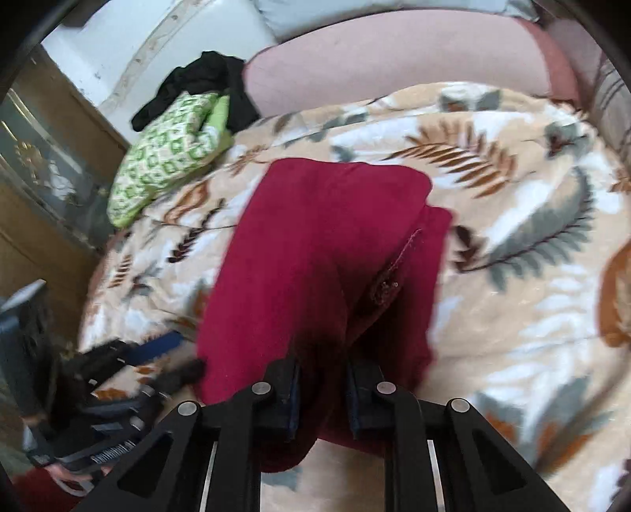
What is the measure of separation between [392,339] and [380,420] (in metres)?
0.08

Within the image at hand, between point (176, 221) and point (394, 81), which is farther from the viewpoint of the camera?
point (176, 221)

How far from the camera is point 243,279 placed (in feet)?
0.57

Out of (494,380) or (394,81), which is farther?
(394,81)

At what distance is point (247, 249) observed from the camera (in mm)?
183

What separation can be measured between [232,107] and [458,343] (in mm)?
616

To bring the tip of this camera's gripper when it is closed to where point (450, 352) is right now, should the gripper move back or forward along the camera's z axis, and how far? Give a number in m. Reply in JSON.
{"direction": "forward", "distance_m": 0.024}

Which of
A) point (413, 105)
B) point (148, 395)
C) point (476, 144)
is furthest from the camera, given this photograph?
point (413, 105)

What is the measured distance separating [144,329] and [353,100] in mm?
544

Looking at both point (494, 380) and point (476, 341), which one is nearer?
point (494, 380)

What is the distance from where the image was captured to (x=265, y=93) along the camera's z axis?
397mm

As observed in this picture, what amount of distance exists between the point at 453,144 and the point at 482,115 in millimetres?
72

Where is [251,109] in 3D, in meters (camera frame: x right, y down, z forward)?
(-0.144, -0.371, 0.423)

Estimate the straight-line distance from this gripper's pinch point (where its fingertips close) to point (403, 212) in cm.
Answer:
9.5

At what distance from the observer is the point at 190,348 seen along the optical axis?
0.25 metres

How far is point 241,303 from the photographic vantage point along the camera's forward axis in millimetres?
166

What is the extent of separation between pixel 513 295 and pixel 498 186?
123 mm

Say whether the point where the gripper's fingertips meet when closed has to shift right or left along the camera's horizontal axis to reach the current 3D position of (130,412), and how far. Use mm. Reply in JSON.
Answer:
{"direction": "left", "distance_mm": 112}

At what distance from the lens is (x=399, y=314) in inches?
5.52

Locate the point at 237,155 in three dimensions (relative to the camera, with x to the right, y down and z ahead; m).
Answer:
(-0.185, -0.287, 0.490)

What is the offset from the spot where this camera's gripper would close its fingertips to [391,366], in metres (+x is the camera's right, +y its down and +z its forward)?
(0.046, 0.019, 0.014)

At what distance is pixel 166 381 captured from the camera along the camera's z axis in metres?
0.13

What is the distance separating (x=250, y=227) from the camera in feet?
0.63

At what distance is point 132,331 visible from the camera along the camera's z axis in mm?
327

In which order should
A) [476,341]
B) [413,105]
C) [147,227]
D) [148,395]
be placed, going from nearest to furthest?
[148,395], [476,341], [413,105], [147,227]

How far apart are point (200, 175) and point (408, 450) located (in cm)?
63.7

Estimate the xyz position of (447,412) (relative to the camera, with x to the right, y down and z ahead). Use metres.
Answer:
(0.041, 0.042, 0.061)
